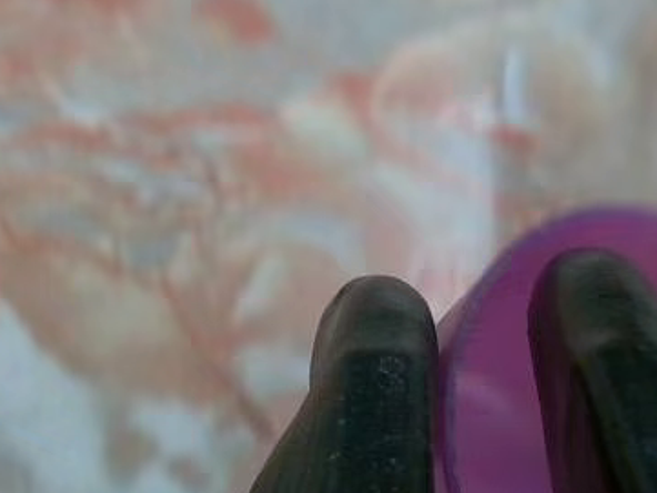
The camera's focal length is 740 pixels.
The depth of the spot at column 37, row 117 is 22.0 cm.
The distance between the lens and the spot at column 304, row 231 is 21.0 cm.
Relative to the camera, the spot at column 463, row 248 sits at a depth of 21.1 cm.
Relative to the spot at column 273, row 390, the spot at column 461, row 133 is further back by 3.8 cm.
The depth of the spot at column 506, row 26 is 24.9 cm.
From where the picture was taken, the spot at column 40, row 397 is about 18.7 cm away.
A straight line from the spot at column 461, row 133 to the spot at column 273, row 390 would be 9.8 cm long.
